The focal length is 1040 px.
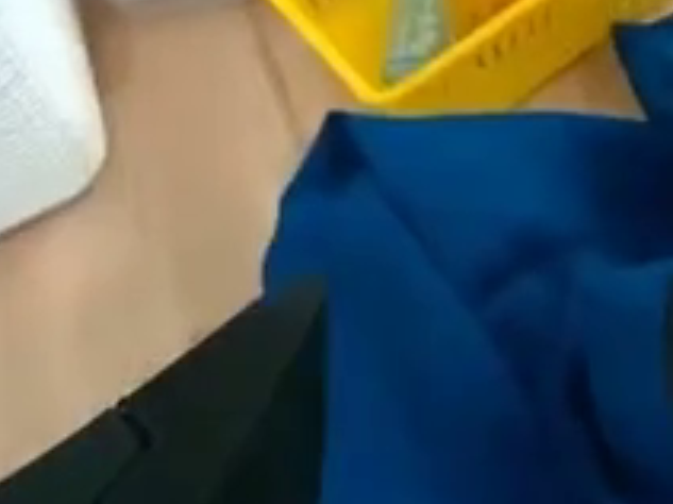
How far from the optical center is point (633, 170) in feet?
0.97

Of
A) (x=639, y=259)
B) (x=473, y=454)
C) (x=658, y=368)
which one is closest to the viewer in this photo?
(x=658, y=368)

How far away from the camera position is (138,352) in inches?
14.77

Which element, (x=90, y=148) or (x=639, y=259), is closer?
(x=639, y=259)

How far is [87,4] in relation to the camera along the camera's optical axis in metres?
0.48

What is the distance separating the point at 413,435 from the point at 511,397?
0.083 ft

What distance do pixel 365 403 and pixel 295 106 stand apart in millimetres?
184

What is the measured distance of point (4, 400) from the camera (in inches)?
15.02

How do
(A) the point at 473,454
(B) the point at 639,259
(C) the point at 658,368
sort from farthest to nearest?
(B) the point at 639,259
(A) the point at 473,454
(C) the point at 658,368

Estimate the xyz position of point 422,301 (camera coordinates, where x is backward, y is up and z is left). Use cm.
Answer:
(-26.3, -1.2, -2.2)

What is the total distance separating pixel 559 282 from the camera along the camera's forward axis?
269mm

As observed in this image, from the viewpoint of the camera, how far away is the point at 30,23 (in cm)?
37.8

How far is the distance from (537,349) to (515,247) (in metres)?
0.03

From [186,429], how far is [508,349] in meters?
0.20

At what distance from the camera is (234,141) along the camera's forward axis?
1.354ft

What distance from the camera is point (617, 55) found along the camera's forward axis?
14.31 inches

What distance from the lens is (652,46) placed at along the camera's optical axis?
0.30 metres

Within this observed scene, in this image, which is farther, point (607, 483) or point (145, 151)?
point (145, 151)

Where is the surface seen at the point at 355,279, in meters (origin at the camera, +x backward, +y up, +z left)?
(-0.272, -0.007, -0.005)

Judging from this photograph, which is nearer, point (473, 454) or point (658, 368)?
point (658, 368)

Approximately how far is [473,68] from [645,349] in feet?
0.49

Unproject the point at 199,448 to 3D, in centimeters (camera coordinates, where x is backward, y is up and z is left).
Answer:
(-7.2, -1.3, 0.9)

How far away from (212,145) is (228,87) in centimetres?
2.9
